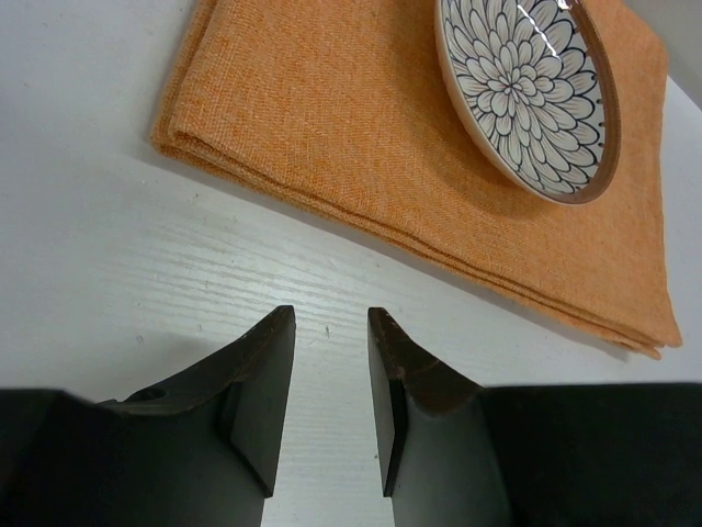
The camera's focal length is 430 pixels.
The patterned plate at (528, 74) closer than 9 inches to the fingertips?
no
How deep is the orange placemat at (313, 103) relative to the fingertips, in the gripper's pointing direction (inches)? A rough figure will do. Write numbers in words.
five inches
